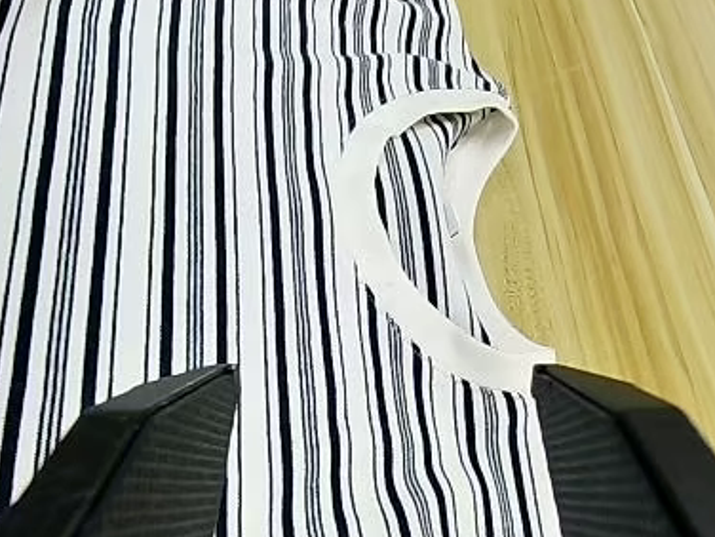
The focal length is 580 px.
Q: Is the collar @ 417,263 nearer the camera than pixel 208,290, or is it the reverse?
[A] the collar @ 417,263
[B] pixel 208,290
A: B
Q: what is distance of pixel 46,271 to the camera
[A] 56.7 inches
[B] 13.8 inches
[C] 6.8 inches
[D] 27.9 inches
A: C
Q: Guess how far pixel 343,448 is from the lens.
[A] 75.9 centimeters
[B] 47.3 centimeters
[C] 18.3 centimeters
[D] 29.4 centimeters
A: C
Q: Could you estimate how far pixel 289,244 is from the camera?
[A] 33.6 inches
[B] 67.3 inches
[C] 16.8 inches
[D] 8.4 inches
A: D
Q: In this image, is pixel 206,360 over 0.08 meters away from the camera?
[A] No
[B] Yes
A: B
